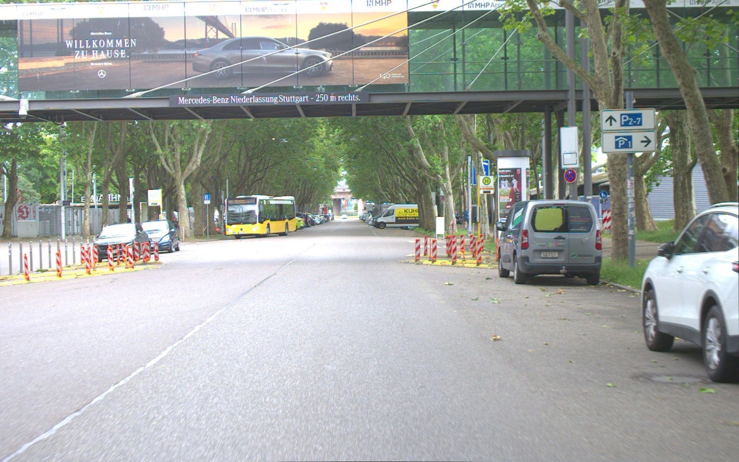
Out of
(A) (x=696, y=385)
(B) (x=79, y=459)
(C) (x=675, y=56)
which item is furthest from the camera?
(C) (x=675, y=56)

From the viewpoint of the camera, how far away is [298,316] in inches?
767

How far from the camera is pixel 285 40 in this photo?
40466mm

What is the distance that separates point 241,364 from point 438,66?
2811 cm

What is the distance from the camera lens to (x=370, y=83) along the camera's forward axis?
4041 cm

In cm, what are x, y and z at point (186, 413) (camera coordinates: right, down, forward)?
(-139, 144, 1019)

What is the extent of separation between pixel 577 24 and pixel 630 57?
267 centimetres

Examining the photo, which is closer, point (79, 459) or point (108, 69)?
point (79, 459)

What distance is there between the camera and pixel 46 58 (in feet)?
133

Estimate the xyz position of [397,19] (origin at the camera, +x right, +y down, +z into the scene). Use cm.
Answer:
(93, -628, 4027)

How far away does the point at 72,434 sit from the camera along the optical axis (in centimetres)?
925

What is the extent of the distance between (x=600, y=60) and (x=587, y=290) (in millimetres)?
15200

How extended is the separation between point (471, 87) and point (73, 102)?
12.1m

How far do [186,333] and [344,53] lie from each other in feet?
80.0

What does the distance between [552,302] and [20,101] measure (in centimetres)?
2269

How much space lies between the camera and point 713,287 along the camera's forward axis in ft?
40.7

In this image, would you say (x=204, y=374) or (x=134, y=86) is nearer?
(x=204, y=374)

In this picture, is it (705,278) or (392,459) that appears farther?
(705,278)

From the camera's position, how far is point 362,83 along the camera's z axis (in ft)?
133

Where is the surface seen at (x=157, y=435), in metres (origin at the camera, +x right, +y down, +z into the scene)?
(-1.45, 1.44, 9.15)

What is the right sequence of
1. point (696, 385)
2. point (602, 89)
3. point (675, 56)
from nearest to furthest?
point (696, 385) < point (675, 56) < point (602, 89)

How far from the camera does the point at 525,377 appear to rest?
12357mm

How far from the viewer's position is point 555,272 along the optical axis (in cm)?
2757
